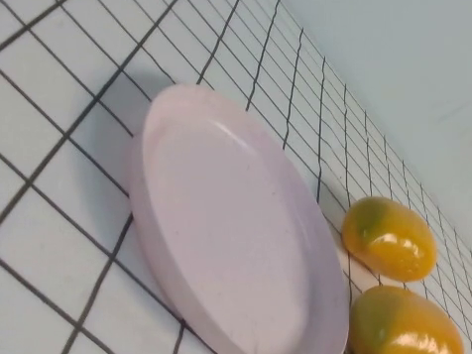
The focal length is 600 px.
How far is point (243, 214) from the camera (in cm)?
36.8
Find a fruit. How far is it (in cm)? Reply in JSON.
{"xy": [384, 234], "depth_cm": 46.2}
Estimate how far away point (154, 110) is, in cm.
31.9
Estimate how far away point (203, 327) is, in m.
0.27
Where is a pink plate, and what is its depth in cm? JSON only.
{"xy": [234, 234], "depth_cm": 34.8}
